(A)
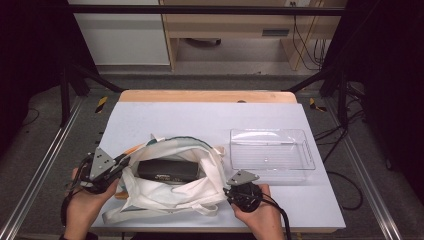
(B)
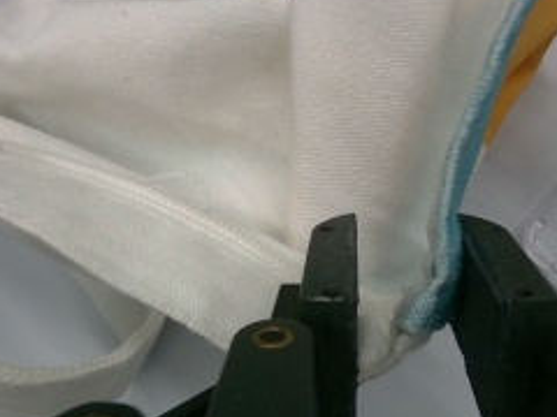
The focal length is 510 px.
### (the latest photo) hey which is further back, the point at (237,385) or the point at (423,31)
point at (423,31)

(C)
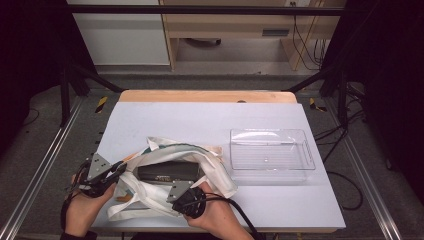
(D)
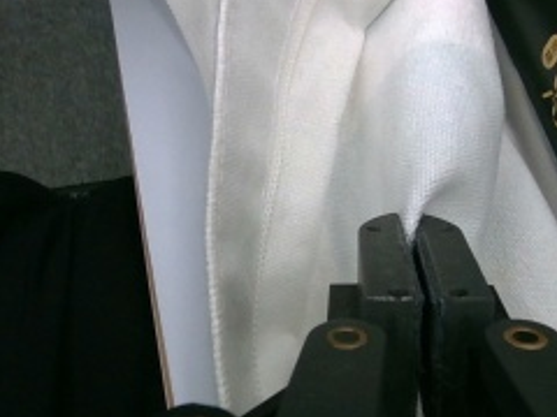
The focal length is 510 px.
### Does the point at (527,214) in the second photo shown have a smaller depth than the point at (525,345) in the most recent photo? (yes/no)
no

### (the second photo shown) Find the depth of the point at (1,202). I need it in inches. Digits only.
4.3

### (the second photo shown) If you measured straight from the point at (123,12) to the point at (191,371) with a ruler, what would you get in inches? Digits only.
3.7

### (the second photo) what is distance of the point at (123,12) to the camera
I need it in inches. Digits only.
5.5

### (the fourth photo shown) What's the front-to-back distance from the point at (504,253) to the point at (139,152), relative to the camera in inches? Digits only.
1.2

